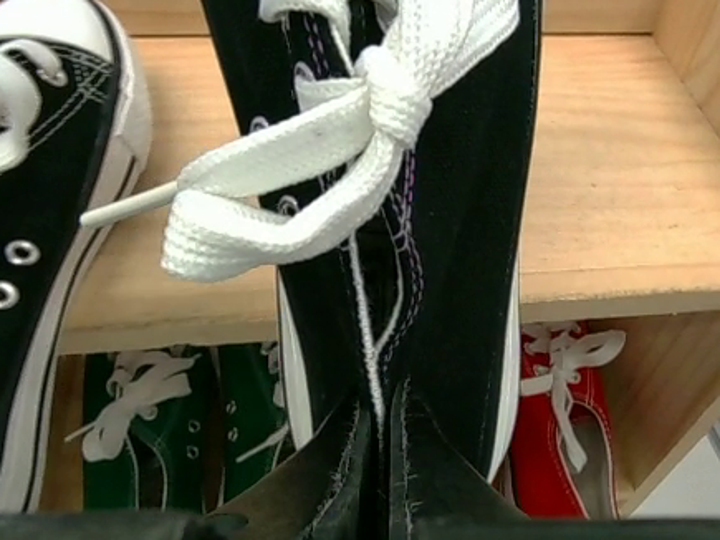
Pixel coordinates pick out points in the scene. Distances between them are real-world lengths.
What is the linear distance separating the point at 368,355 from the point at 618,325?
324 millimetres

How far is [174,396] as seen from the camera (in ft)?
1.216

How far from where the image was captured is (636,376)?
396 mm

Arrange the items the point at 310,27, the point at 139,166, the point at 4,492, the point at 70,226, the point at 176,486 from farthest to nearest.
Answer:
the point at 176,486 → the point at 139,166 → the point at 70,226 → the point at 4,492 → the point at 310,27

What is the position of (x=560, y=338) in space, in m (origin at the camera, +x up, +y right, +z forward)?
(-0.044, 0.128, 0.408)

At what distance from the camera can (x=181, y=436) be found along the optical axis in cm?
36.5

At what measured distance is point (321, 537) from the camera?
0.210 ft

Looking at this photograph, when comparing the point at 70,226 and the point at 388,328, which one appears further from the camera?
the point at 70,226

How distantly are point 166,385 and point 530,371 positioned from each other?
0.214 metres

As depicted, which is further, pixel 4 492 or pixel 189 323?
pixel 189 323

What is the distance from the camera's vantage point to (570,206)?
10.88 inches

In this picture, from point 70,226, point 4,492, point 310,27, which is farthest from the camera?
point 70,226

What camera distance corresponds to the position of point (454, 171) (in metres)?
0.130

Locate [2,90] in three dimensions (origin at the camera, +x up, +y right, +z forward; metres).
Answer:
(0.049, -0.098, 0.189)

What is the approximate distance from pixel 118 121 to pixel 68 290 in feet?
0.216

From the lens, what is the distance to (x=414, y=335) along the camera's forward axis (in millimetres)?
134

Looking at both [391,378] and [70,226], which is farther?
[70,226]

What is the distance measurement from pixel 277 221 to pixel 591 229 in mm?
198

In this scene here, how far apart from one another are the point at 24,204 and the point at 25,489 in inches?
3.29

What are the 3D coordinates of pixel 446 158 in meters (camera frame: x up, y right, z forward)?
(0.022, 0.017, 0.128)

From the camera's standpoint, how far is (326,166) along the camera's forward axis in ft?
0.342

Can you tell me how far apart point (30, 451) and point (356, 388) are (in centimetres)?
11.0

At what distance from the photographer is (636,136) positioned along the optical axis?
30.8 centimetres
